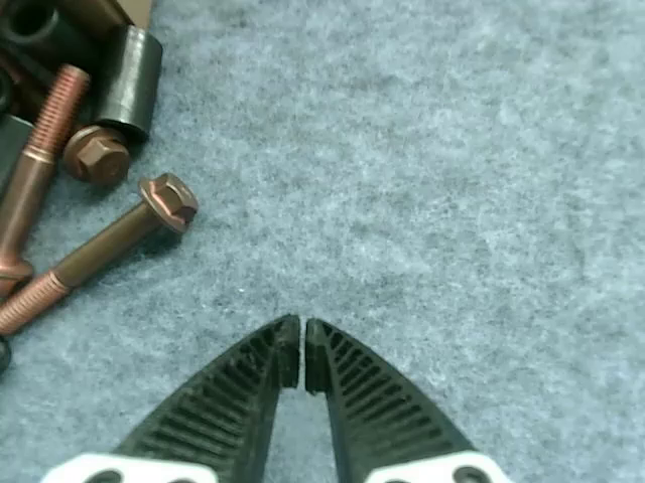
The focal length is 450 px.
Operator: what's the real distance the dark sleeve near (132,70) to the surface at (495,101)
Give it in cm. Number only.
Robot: 11.7
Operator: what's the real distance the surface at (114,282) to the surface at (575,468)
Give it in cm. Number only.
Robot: 14.8
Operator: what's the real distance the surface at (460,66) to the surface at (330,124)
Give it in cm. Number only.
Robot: 4.7
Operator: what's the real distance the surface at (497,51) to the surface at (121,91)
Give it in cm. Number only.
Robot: 12.2
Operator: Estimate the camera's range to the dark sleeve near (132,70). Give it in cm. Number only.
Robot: 14.4
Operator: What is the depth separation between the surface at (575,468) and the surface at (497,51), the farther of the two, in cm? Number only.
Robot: 2.5
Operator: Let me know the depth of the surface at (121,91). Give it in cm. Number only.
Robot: 14.2
